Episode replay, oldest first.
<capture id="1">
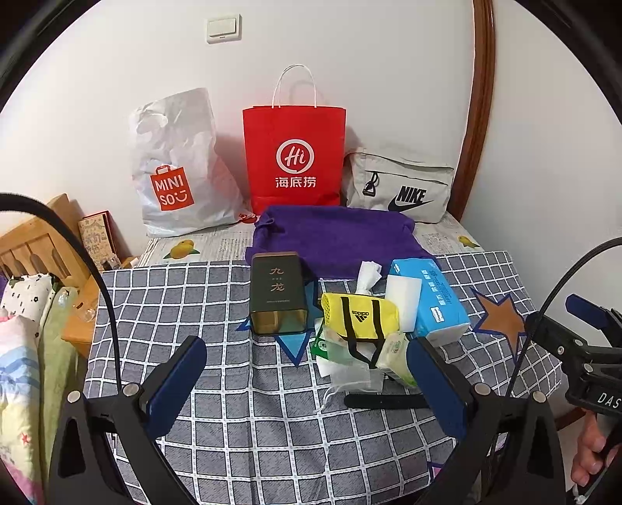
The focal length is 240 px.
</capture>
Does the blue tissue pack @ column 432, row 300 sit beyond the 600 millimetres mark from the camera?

No.

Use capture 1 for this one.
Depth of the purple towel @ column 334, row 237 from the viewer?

Approximately 529 millimetres.

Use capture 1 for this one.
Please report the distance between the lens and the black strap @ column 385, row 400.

Approximately 271 millimetres.

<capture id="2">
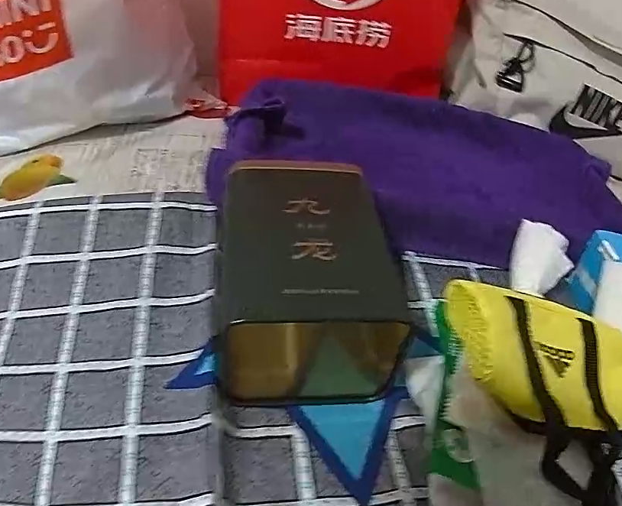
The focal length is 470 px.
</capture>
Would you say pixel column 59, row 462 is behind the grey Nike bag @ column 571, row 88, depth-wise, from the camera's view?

No.

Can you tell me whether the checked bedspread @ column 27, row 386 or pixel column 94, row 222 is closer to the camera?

The checked bedspread @ column 27, row 386.

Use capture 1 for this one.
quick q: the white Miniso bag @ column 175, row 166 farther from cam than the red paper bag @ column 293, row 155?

No.

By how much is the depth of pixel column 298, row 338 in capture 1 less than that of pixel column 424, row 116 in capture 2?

111 millimetres.

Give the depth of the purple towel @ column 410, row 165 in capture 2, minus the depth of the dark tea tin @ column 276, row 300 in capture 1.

80 millimetres.

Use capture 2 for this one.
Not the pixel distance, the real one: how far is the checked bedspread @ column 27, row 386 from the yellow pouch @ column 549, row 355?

Approximately 255 millimetres.

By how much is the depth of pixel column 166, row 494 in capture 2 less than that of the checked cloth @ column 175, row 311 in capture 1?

193 millimetres.

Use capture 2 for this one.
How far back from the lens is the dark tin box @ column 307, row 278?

Approximately 192 millimetres.

